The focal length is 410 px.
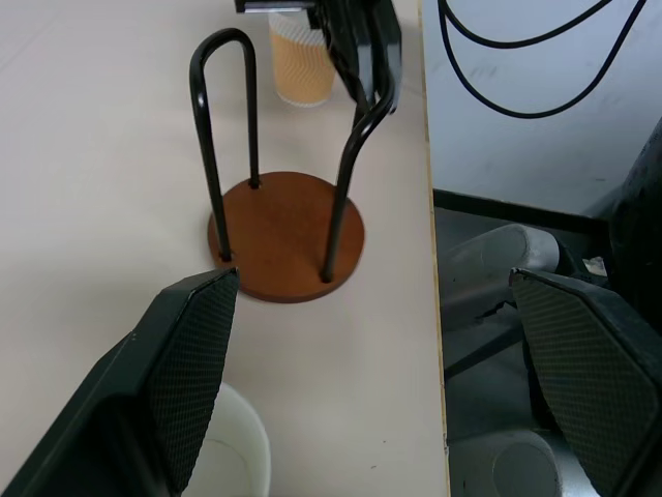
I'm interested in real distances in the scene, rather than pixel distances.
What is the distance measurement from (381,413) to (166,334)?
205 millimetres

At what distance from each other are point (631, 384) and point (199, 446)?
2.96 inches

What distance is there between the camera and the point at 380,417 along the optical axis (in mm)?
242

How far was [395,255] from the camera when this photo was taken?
30.5cm

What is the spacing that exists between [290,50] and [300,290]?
20.6cm

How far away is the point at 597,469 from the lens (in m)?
0.071

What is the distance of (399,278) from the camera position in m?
0.295

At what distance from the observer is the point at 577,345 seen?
7.6 centimetres

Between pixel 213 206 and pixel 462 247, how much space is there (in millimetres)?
387

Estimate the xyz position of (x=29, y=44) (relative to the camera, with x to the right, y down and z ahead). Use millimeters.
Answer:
(-293, -201, 392)

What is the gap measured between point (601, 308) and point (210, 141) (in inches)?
6.61

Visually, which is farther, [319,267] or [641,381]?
[319,267]

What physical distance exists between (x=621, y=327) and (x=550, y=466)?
33.4cm

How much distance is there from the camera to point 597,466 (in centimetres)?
7.1

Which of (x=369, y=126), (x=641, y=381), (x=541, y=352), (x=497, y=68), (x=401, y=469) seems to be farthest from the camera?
(x=497, y=68)

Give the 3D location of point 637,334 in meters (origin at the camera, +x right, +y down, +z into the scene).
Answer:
(0.051, 0.014, 0.067)

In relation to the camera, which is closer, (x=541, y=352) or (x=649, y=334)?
(x=649, y=334)

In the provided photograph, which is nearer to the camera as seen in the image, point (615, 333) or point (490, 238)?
point (615, 333)

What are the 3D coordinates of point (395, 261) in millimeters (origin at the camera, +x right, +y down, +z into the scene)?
(48, 8, 302)

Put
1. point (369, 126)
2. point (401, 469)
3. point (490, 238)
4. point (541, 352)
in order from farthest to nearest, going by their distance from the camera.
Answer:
point (490, 238)
point (401, 469)
point (369, 126)
point (541, 352)

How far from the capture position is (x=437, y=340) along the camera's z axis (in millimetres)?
273

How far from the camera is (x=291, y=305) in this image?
10.68 inches

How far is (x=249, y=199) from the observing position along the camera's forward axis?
1.002 ft
